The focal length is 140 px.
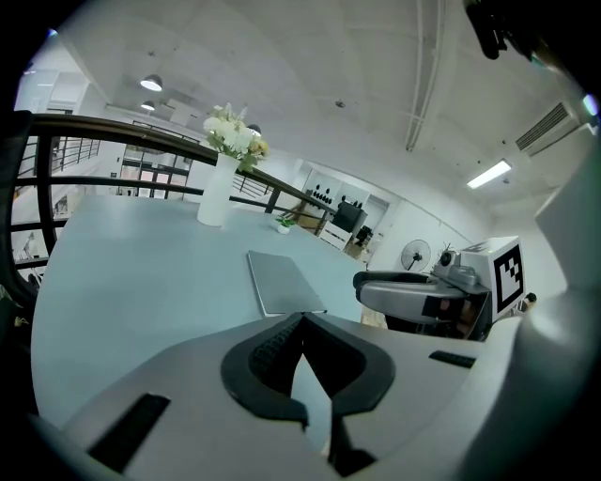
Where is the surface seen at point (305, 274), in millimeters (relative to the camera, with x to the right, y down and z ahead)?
(18, 102, 438)

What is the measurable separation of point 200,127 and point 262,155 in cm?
617.2

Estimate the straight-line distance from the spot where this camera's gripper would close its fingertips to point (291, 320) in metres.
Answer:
0.021

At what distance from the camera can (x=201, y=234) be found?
364 mm

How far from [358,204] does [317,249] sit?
4864 mm

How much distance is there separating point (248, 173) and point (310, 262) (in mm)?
704

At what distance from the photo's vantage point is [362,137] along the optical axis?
3189 millimetres

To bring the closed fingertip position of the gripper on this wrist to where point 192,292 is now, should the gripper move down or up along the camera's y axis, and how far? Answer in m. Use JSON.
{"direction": "down", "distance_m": 0.032}

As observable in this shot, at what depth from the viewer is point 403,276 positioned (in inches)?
6.33

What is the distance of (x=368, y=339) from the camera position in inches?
2.40

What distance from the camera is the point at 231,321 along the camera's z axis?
19.2 cm

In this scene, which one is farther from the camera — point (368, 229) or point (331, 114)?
point (368, 229)

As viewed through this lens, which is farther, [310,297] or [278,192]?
[278,192]

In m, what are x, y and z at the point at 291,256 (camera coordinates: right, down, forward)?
(-0.031, 0.051, 0.522)

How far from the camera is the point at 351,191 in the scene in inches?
196.59

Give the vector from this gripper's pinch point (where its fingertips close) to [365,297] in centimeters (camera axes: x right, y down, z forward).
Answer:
(5.8, 0.2, 2.0)

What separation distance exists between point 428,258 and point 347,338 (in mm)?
3953

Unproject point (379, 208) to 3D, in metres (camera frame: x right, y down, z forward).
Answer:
(2.820, -1.213, 4.561)

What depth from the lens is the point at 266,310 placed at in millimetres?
235

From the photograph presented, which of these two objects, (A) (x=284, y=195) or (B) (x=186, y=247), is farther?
(A) (x=284, y=195)

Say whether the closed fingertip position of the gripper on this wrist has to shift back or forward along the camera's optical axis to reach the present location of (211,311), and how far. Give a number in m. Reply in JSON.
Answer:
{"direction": "forward", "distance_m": 0.080}

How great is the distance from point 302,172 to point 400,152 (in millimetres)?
3348

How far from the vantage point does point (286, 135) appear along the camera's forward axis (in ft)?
13.350

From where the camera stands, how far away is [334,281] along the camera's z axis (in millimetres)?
485

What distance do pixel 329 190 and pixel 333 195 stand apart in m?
0.312

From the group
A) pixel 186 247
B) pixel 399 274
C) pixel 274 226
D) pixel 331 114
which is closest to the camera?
pixel 399 274

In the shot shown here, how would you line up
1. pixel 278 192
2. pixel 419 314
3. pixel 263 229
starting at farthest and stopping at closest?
1. pixel 278 192
2. pixel 263 229
3. pixel 419 314
